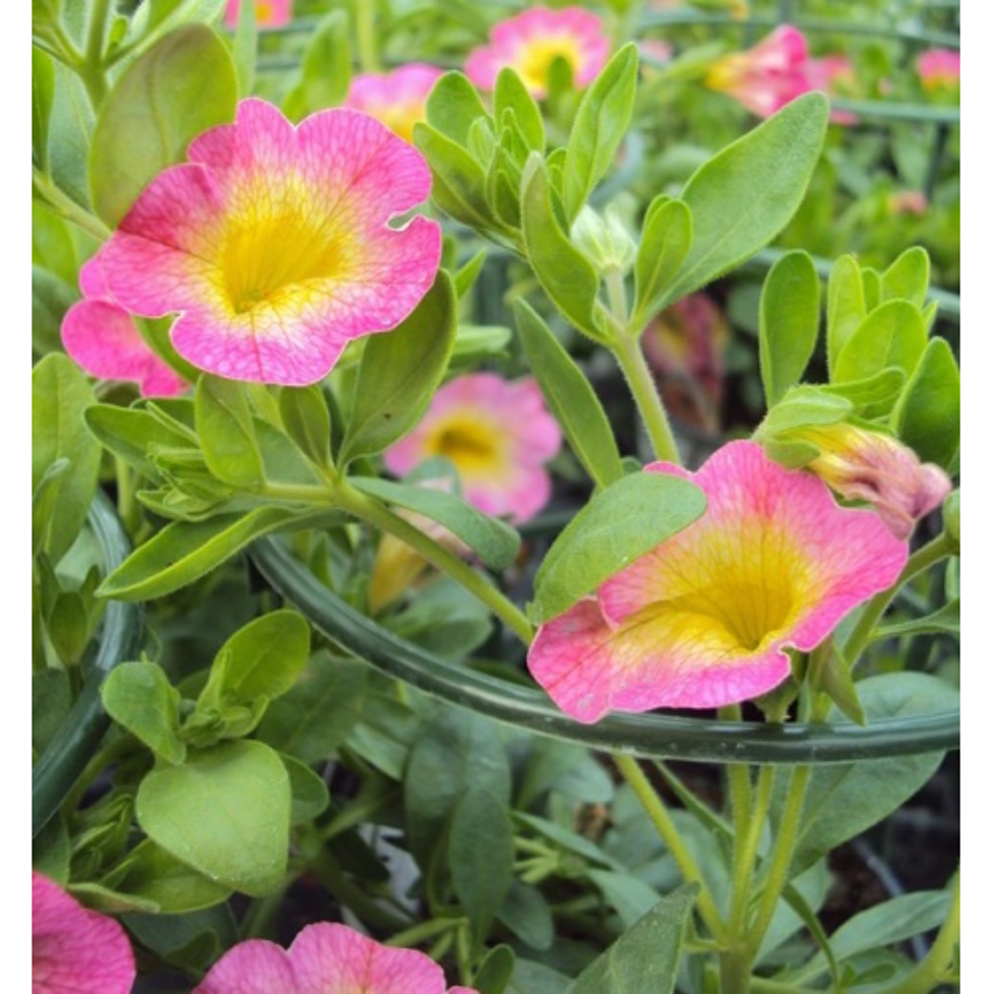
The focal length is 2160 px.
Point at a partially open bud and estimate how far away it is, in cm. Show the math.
Pixel: (875, 474)
Edges: (796, 430), (937, 505)
Size in pixels = √((937 − 796)² + (505 − 430)²) = 160 px
Actual size ≈ 1.4 cm
Depth = focal length × actual size / size in pixels = 2160 × 1.4 / 160 = 18.9 cm
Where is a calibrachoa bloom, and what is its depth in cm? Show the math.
Pixel: (720, 593)
Edges: (549, 692), (875, 513)
Size in pixels = √((875 − 549)² + (692 − 513)²) = 372 px
Actual size ≈ 3.3 cm
Depth = focal length × actual size / size in pixels = 2160 × 3.3 / 372 = 19.2 cm
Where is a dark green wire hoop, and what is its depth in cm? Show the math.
Pixel: (609, 730)
Edges: (263, 575), (955, 748)
Size in pixels = √((955 − 263)² + (748 − 575)²) = 713 px
Actual size ≈ 6.5 cm
Depth = focal length × actual size / size in pixels = 2160 × 6.5 / 713 = 19.7 cm
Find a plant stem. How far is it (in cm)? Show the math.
Pixel: (434, 555)
Edges: (338, 486), (533, 633)
Size in pixels = √((533 − 338)² + (633 − 486)²) = 244 px
Actual size ≈ 2.4 cm
Depth = focal length × actual size / size in pixels = 2160 × 2.4 / 244 = 21.2 cm
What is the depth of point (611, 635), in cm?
19.2
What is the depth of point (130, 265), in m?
0.188
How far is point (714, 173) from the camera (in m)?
0.215
